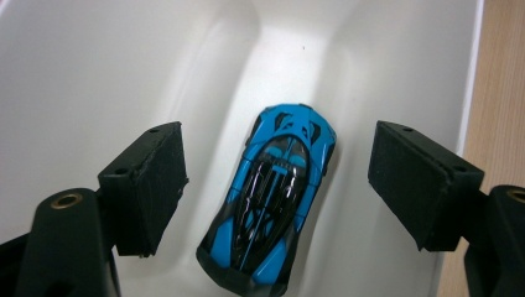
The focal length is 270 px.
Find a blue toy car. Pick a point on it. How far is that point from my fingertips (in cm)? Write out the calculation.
Where the fingertips would meet: pixel (274, 137), depth ≈ 10.8 cm
Blue toy car: pixel (247, 249), depth ≈ 18.8 cm
Ahead = object depth - fingertip depth = 18.8 - 10.8 = 8.0 cm
Right of the fingertips ≈ -1.6 cm
Down from the fingertips ≈ 7.5 cm
Straight-line distance = √(ahead² + right² + down²) = √(8.0² + (-1.6)² + 7.5²) = 11.1 cm
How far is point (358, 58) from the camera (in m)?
0.250
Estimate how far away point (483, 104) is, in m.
0.240
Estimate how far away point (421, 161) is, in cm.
7.9
